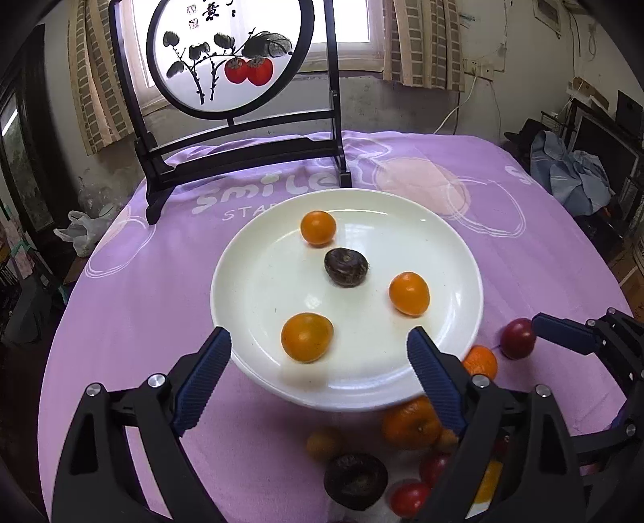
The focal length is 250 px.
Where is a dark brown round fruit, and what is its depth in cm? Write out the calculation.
Pixel: (346, 268)
Opposite edges: (325, 267), (368, 267)
Span in pixels = 368 - 325 = 43 px
Real span ≈ 4.2 cm
Depth = focal length * real span / span in pixels = 250 * 4.2 / 43 = 24.4 cm
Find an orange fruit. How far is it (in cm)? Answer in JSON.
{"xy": [307, 337], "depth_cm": 17.7}
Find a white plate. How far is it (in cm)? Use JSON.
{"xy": [242, 262], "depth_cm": 25.5}
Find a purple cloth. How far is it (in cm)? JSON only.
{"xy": [523, 250], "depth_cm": 25.1}
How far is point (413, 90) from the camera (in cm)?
79.2
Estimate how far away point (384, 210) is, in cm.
29.2
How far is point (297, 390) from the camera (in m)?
0.158
